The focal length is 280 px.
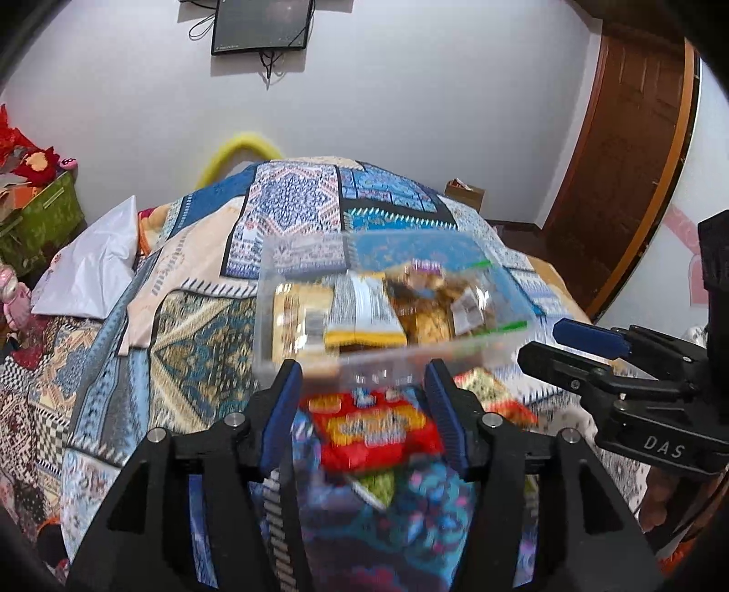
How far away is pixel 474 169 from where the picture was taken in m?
1.497

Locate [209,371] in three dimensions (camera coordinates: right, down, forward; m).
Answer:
(-0.162, 0.080, 0.250)

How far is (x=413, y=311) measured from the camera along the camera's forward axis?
27.2cm

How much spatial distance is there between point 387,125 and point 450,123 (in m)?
0.362

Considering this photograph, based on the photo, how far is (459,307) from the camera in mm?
253

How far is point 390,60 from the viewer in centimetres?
94.9

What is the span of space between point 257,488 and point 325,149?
1.344 meters

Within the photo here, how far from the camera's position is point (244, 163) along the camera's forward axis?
1108 millimetres

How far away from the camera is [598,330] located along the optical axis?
13.4 centimetres

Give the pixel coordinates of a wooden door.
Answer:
[628, 159]

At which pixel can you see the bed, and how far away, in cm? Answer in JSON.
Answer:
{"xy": [205, 328], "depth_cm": 28.5}

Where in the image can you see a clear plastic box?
(269, 290)

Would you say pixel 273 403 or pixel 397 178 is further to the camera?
pixel 397 178

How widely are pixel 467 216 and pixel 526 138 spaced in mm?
1456

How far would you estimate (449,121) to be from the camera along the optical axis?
124.0cm

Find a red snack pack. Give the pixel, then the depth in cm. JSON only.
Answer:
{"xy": [378, 432], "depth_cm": 15.7}

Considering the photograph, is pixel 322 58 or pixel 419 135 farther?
pixel 419 135

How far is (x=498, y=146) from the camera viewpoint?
140.7 centimetres

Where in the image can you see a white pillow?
(91,273)

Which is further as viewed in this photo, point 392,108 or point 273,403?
point 392,108

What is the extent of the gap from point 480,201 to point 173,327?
4.519ft

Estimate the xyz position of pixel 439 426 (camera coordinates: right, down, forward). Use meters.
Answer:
(0.026, 0.047, 0.089)
